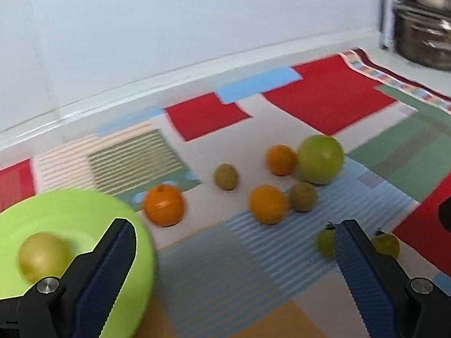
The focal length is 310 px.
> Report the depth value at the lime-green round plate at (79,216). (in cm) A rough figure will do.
28 cm
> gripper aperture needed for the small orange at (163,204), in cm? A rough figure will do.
4 cm
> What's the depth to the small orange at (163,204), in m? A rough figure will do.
0.27 m
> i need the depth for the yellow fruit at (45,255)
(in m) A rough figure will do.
0.20 m
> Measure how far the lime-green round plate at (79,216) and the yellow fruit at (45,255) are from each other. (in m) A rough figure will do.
0.08 m
